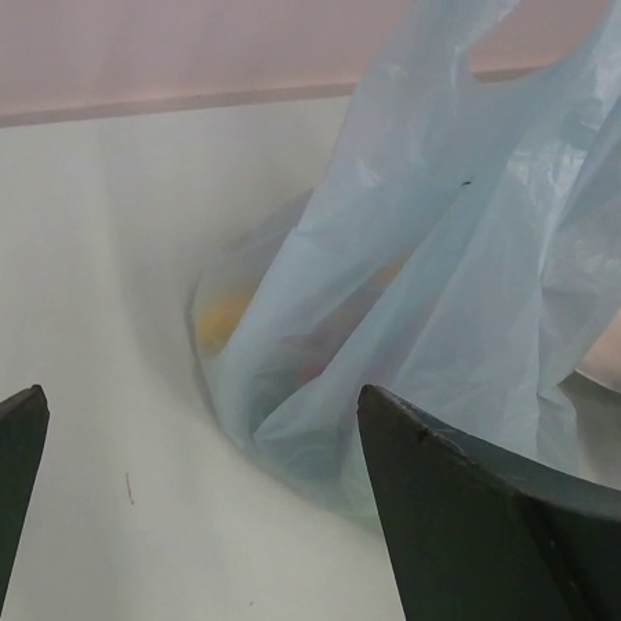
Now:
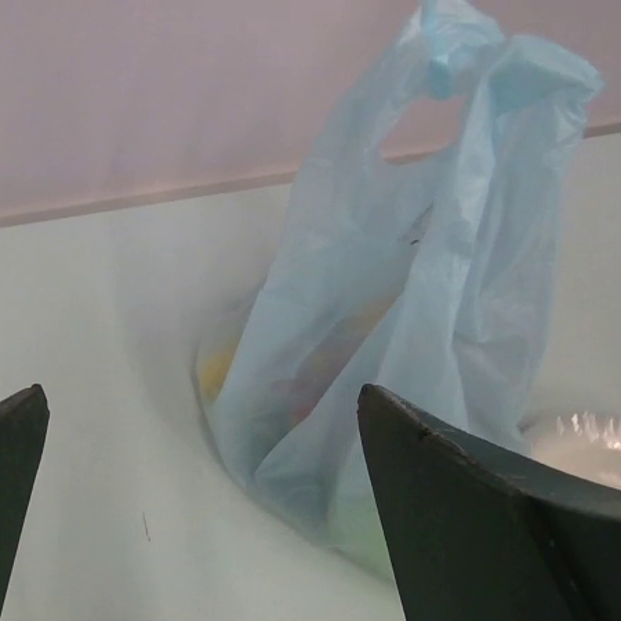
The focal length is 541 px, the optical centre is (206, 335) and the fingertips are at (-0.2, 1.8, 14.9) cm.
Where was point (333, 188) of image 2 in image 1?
[402, 108]
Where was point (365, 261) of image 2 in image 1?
[425, 204]
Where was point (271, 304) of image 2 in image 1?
[301, 249]
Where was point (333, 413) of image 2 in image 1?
[354, 369]
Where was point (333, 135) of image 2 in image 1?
[413, 37]
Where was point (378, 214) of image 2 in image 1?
[453, 146]
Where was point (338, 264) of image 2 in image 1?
[392, 206]
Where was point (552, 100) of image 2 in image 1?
out of view
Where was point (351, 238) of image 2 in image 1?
[414, 174]
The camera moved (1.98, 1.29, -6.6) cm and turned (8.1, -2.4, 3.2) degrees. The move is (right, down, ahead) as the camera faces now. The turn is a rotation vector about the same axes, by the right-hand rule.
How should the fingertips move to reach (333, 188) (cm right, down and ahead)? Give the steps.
Same point in image 1: (402, 108)
Lens distortion: small
Corrected for the turn = (402, 108) rotated by (-8.1, 2.4, -3.2) degrees = (407, 180)
Parallax in x = 407 − 333 = 74 px
Pixels from centre = 407 − 206 = 201 px
Depth = (focal length × move right − pixels from centre × move ahead) ÷ parallax = (541 × 1.98 − 201 × (-6.6)) ÷ 74 = (1071.18 − (-1326.6)) ÷ 74 = 2397.78 ÷ 74 = 32.4 cm
Right of the camera = (x − centre x) × depth ÷ focal length = (333 − 206) × 32.4 ÷ 541 = 7.6 cm
Down from the camera = (y − centre y) × depth ÷ focal length = (188 − 335) × 32.4 ÷ 541 = -8.8 cm
From the fingertips = (right, down, depth) − fingertips = (7.6, -8.8, 32.4) − (-0.2, 1.8, 14.9) = (7.8, -10.6, 17.5) cm
Is that point where the fingertips would close? no
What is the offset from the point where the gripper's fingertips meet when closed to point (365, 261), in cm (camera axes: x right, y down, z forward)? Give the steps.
Same point in image 1: (425, 204)
Lens distortion: small
Corrected for the turn = (425, 204) rotated by (-8.1, 2.4, -3.2) degrees = (440, 269)
Parallax in x = 440 − 365 = 75 px
Pixels from centre = 440 − 206 = 234 px
Depth = (focal length × move right − pixels from centre × move ahead) ÷ parallax = (541 × 1.98 − 234 × (-6.6)) ÷ 75 = (1071.18 − (-1544.4)) ÷ 75 = 2615.58 ÷ 75 = 34.9 cm
Right of the camera = (x − centre x) × depth ÷ focal length = (365 − 206) × 34.9 ÷ 541 = 10.3 cm
Down from the camera = (y − centre y) × depth ÷ focal length = (261 − 335) × 34.9 ÷ 541 = -4.8 cm
From the fingertips = (right, down, depth) − fingertips = (10.3, -4.8, 34.9) − (-0.2, 1.8, 14.9) = (10.5, -6.6, 20.0) cm
Is that point where the fingertips would close? no
